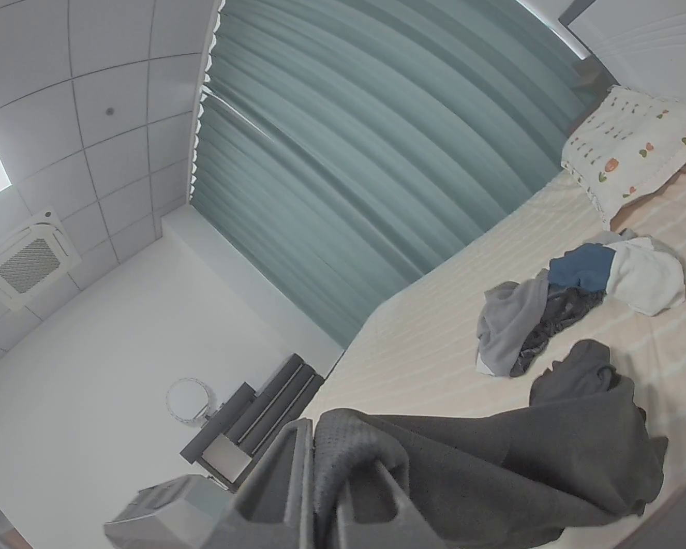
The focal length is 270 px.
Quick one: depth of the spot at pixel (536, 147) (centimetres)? 124 cm
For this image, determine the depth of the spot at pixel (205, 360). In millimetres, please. 2777 mm
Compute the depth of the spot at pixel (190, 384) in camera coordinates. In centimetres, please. 257 cm
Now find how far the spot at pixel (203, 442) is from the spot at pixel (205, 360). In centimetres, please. 97 cm
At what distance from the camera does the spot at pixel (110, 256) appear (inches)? 98 in
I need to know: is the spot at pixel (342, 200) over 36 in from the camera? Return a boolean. true
